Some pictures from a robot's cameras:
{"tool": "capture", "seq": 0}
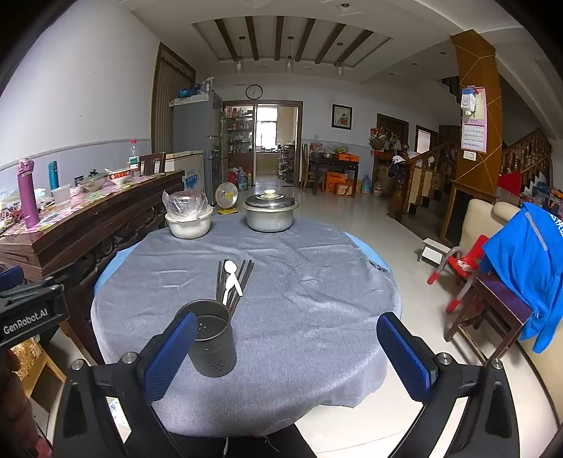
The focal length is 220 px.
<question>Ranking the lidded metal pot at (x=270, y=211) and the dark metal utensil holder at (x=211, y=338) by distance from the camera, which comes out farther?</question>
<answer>The lidded metal pot.</answer>
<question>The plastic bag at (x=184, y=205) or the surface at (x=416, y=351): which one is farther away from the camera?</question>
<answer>The plastic bag at (x=184, y=205).</answer>
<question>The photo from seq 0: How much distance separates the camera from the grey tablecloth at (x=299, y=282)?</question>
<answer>Around 53.1 cm.</answer>
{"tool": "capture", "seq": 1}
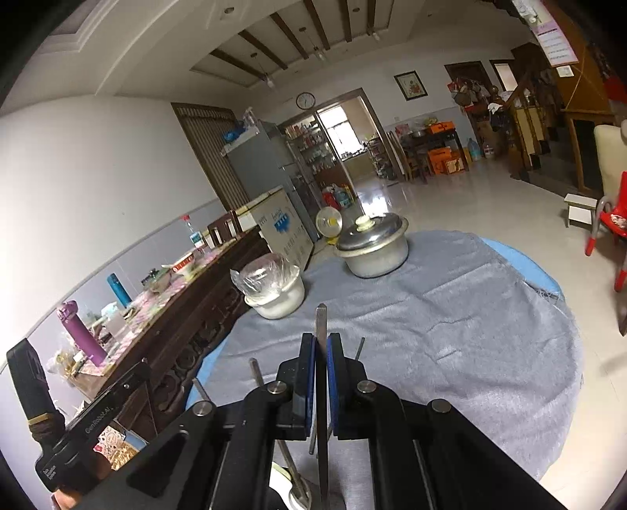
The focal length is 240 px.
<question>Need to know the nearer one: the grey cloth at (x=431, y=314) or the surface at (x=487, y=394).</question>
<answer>The surface at (x=487, y=394).</answer>
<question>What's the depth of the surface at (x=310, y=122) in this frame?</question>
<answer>Around 412.8 cm.</answer>
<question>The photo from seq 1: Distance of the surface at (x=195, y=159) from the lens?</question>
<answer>Around 228.5 cm.</answer>
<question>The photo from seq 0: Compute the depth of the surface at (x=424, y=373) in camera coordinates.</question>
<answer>Around 6.0 cm.</answer>
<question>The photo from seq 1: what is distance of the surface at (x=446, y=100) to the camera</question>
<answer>Around 324.0 cm.</answer>
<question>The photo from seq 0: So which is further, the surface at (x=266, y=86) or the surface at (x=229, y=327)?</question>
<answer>The surface at (x=266, y=86).</answer>
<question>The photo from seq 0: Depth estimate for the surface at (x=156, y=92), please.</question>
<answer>Around 190.6 cm.</answer>
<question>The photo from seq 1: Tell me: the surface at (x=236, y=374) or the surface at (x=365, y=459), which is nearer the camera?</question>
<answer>The surface at (x=365, y=459).</answer>
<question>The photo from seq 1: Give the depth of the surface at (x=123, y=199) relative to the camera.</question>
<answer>Around 133.7 cm.</answer>
